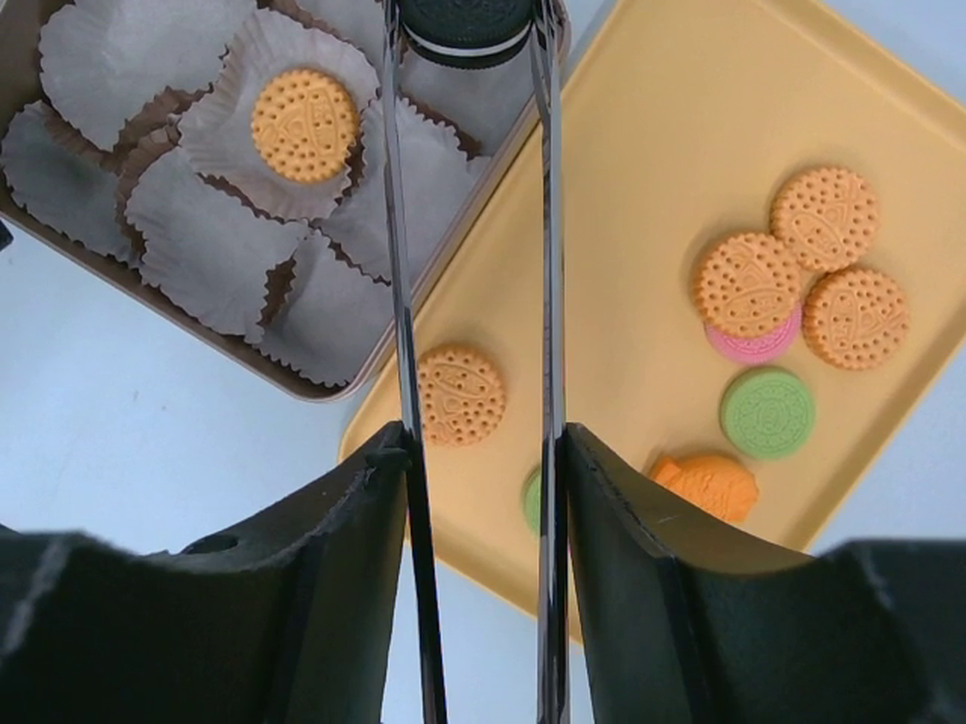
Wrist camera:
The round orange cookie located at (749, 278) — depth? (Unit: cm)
Around 26.3 cm.
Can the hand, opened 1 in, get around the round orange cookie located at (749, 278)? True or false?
False
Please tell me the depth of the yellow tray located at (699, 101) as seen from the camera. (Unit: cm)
I'd estimate 26.9 cm.
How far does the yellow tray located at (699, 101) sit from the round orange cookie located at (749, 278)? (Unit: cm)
Best guess: 8.5 cm.
